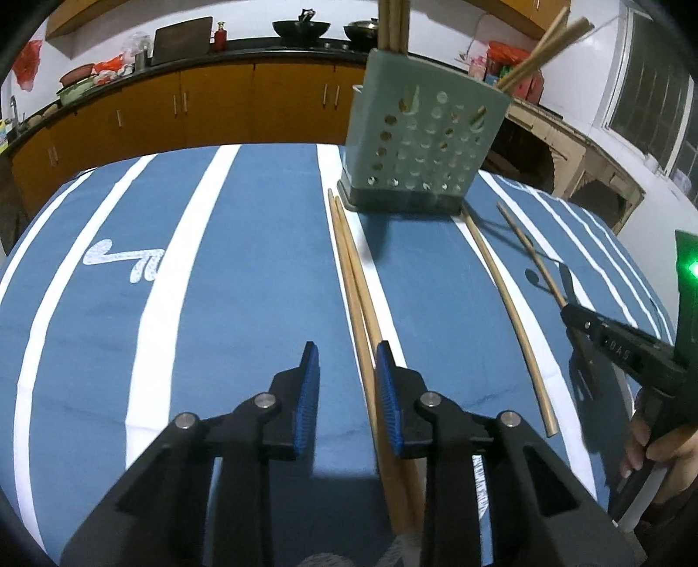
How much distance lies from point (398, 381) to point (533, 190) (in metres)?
0.516

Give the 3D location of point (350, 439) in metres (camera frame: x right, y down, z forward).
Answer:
(0.001, 0.074, 0.113)

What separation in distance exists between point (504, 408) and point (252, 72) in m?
1.390

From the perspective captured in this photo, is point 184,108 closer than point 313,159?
No

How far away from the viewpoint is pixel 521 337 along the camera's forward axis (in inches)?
6.48

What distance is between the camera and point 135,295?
0.458 ft

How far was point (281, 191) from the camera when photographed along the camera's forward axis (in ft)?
0.785

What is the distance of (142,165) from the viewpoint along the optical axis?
9.92 inches

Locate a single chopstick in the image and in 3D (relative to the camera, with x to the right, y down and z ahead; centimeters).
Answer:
(506,300), at (12.6, 1.3, 18.7)

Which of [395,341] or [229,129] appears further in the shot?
[229,129]

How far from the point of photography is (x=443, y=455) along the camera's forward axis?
0.184ft

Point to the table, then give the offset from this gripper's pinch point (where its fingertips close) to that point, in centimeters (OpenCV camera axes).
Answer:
(174, 305), offset (-10.9, -2.2, 1.2)

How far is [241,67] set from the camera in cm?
84.4

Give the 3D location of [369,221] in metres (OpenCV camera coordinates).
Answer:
(0.019, -0.055, 0.227)

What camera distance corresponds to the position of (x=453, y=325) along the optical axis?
0.167 meters

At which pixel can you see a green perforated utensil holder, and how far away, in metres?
(423, 144), 0.192 metres

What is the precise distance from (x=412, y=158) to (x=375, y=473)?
22.2 centimetres

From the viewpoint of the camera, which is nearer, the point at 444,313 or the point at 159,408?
the point at 159,408

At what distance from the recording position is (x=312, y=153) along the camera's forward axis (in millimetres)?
304

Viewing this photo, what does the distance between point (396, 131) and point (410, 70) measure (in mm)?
52
